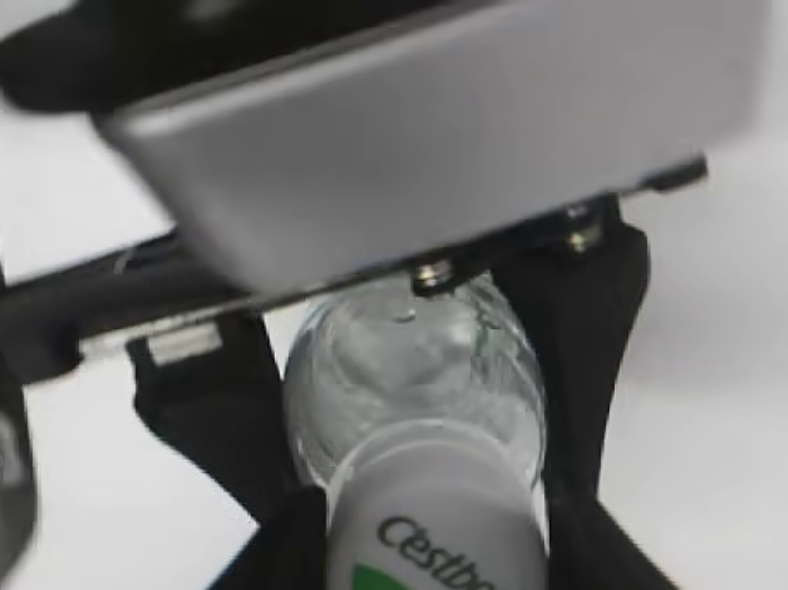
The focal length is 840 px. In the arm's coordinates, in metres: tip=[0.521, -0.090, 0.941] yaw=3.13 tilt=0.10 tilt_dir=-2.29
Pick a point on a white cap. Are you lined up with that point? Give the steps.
White cap: pixel (438, 575)
Going straight down, the gripper lands at: (438, 556)
Offset right in the image: about -0.001 m
Offset up in the image: about 0.002 m
Image right, in the arm's axes = (cos(yaw), sin(yaw)) = (cos(3.13), sin(3.13)) = (-1.000, 0.012)
Image up, in the arm's axes = (-sin(yaw), cos(yaw)) = (-0.012, -1.000)
Move = offset right * image right + offset up * image up = -0.001 * (-1.000, 0.012) + 0.002 * (-0.012, -1.000) = (0.001, -0.002) m
New position = tip + move = (0.521, -0.090) + (0.001, -0.002) = (0.522, -0.092) m
Distance to move = sqrt(0.001^2 + (-0.002)^2) = 0.002 m
Lined up (within 0.02 m)? 0.002 < 0.02, so yes
